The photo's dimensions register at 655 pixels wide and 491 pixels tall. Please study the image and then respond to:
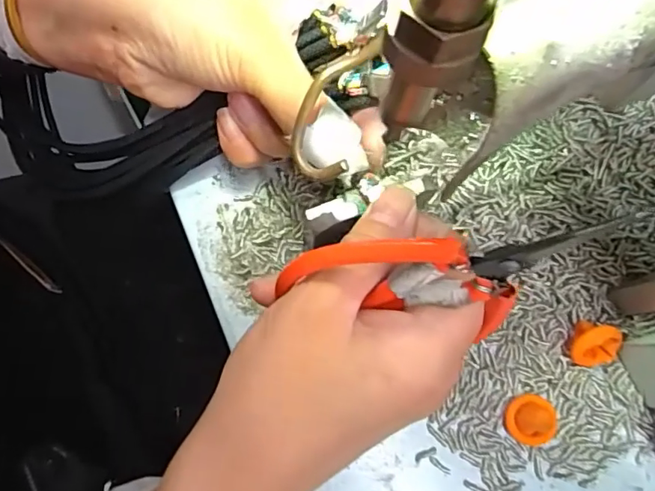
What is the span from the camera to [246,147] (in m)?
0.210

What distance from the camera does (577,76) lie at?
127mm

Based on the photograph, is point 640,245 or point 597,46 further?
point 640,245

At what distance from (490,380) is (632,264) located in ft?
0.263

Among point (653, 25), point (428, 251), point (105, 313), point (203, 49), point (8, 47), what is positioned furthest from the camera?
point (105, 313)

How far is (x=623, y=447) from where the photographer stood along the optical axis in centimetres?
22.4

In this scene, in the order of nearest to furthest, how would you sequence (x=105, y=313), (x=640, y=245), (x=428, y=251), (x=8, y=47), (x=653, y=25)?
(x=653, y=25)
(x=428, y=251)
(x=8, y=47)
(x=640, y=245)
(x=105, y=313)

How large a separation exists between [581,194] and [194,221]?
0.567ft

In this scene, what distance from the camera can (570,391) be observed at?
8.93 inches

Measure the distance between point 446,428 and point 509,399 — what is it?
0.029 meters

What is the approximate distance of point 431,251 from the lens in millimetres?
149

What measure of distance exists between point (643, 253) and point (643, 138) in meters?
0.054

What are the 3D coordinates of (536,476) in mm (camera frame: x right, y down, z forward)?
(83, 93, 219)

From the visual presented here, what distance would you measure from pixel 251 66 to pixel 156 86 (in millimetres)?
44

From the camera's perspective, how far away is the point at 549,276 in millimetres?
235

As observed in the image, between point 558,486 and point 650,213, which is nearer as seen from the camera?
point 558,486

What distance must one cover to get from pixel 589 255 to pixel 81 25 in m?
0.226

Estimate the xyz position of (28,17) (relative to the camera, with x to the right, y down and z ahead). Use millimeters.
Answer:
(-117, -89, 198)

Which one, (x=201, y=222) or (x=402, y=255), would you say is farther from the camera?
(x=201, y=222)

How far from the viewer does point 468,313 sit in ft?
0.548

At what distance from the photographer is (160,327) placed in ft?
1.367

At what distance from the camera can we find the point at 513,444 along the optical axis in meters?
0.221

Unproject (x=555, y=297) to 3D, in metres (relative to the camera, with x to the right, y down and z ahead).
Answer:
(0.096, 0.022, 0.233)
